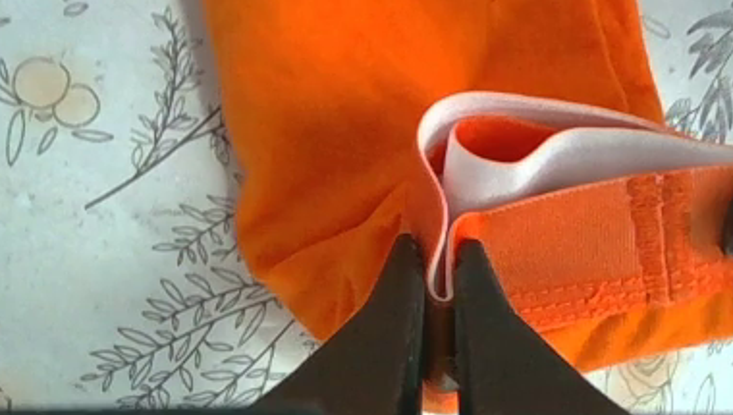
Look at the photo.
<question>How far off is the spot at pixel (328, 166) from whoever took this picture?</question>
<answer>Approximately 16.5 centimetres.</answer>
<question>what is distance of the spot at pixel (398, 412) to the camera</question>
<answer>Approximately 7.6 centimetres.</answer>
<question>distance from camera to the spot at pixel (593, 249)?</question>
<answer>Approximately 14.1 centimetres.</answer>
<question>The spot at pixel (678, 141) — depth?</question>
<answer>Approximately 13.3 centimetres.</answer>
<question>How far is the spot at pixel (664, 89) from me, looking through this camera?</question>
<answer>Approximately 24.2 centimetres.</answer>
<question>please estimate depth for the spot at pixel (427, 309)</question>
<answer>Approximately 10.8 centimetres.</answer>
